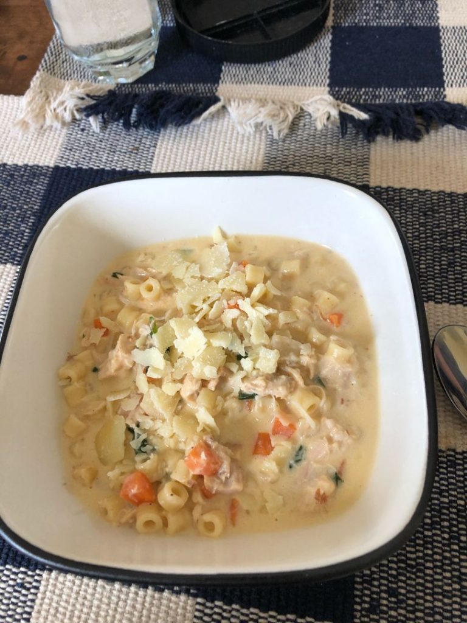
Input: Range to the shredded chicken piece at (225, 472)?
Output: 342mm.
